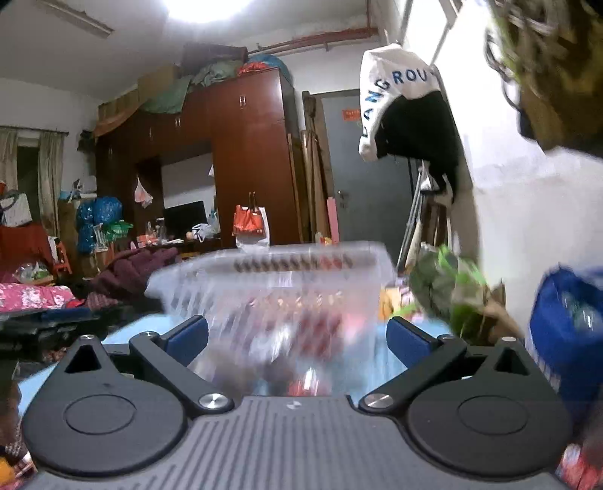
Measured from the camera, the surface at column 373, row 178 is 2646 millimeters away.
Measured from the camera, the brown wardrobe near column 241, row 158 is 2561 millimeters away.
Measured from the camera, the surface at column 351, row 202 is 2730 millimeters away.
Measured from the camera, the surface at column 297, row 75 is 2841 millimeters away.
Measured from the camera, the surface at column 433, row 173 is 1189 millimeters away.
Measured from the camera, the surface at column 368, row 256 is 403 millimeters away.
